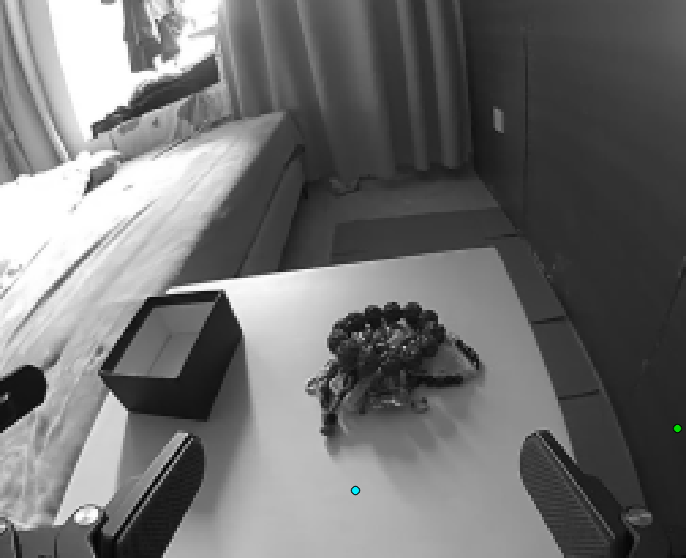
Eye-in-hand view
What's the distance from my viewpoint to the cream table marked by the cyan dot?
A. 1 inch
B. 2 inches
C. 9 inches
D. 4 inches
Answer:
C.
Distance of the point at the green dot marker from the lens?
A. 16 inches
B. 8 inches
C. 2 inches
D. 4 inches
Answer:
A.
